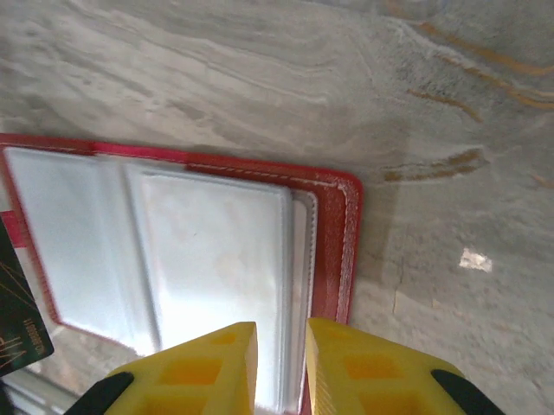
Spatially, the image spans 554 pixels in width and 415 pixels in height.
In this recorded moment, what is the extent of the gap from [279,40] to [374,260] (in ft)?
0.22

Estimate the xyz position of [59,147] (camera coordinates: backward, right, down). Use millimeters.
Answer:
(-132, -86, -24)

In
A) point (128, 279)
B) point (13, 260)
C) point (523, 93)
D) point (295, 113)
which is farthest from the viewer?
point (128, 279)

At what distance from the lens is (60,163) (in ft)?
0.43

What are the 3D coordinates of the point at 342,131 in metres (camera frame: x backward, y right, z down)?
(-0.091, 0.017, -0.021)

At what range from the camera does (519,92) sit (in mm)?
73

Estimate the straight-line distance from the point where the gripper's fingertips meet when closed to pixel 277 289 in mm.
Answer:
19

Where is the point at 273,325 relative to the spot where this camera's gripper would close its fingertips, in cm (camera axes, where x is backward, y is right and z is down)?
(-2.4, -0.3, 0.5)

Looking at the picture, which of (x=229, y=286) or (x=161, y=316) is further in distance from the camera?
(x=161, y=316)

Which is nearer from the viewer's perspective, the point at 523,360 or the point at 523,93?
the point at 523,93

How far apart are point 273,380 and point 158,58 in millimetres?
120

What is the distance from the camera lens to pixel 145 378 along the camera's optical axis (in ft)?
0.20

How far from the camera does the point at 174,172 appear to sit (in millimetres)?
110

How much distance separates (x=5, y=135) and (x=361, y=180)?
0.499 feet

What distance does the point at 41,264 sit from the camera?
0.16m

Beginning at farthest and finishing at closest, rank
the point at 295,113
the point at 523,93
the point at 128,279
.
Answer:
1. the point at 128,279
2. the point at 295,113
3. the point at 523,93

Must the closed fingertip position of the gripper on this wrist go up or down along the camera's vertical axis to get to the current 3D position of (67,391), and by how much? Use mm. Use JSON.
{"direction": "down", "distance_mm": 95}

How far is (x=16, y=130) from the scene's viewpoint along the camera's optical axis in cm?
14.5

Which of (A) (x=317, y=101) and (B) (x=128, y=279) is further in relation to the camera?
(B) (x=128, y=279)

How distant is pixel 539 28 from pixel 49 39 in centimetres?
14.4

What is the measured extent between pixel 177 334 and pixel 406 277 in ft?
0.32

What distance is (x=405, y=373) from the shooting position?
0.06 m

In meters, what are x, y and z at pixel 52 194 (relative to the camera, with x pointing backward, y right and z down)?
(-0.140, -0.095, -0.005)

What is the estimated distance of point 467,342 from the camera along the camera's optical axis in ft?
0.33

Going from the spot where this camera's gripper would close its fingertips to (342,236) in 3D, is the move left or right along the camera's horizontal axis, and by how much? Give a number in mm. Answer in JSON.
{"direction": "right", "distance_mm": 18}

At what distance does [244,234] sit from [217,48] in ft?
0.18

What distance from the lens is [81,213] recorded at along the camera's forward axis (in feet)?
0.45
